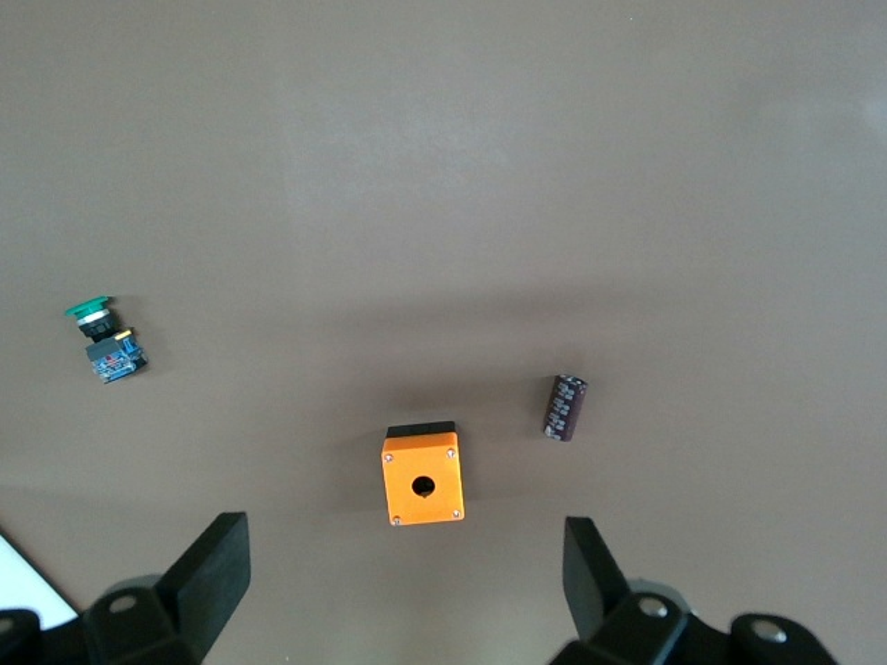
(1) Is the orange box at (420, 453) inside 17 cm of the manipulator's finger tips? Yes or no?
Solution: no
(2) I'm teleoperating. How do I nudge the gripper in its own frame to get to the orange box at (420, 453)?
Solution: left 1.1 cm; down 9.0 cm; forward 33.0 cm
